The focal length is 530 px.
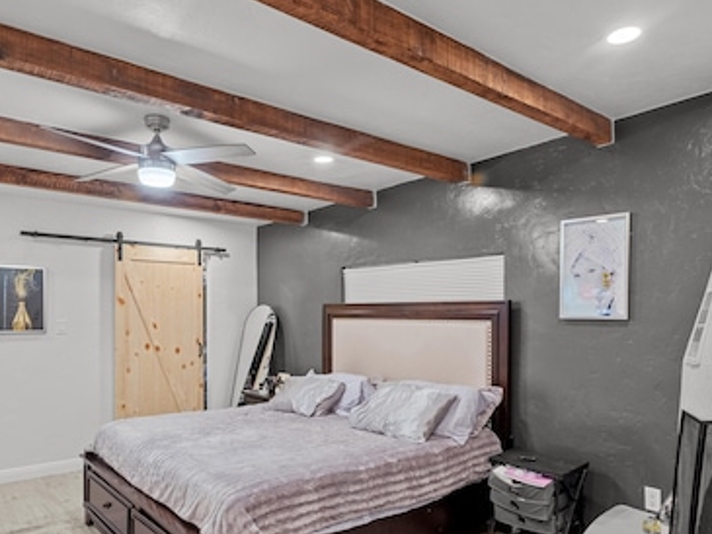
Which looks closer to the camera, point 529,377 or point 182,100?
point 182,100

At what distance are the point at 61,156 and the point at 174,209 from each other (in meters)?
1.33

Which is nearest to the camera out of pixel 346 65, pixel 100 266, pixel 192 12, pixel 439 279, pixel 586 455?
pixel 192 12

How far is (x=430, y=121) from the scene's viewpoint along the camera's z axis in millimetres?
3174

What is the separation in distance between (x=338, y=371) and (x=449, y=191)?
1888mm

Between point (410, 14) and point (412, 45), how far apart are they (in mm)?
115

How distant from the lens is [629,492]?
2914 mm

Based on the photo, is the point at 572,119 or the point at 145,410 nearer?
the point at 572,119

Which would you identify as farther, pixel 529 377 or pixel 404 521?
pixel 529 377

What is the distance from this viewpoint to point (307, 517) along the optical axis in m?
2.37

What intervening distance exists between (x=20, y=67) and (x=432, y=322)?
2973mm

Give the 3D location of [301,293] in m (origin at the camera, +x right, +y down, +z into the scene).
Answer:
(-0.58, 0.30, 5.59)

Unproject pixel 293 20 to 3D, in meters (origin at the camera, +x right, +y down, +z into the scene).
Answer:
(-0.24, -0.90, 2.08)

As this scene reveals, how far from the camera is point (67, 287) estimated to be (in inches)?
188

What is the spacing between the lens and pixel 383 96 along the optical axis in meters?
2.81

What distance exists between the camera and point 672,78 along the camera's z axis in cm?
266

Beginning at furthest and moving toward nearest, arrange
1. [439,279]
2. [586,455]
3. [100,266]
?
[100,266]
[439,279]
[586,455]

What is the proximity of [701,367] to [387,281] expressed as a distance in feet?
9.25

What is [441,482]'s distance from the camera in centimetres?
299

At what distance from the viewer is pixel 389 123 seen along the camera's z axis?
320 centimetres

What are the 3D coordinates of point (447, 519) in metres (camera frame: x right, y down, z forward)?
(0.54, 1.51, 3.06)

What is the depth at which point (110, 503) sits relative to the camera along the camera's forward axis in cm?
303

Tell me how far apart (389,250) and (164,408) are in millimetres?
2765
